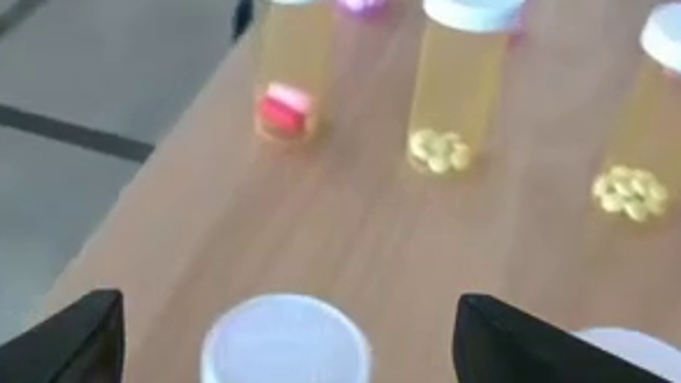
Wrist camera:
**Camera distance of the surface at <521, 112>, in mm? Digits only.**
279

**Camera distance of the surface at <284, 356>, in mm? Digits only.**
120

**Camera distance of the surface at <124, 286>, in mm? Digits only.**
205

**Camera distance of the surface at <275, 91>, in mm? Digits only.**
252

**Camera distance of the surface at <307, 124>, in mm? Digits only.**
257

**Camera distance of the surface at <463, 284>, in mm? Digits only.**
218

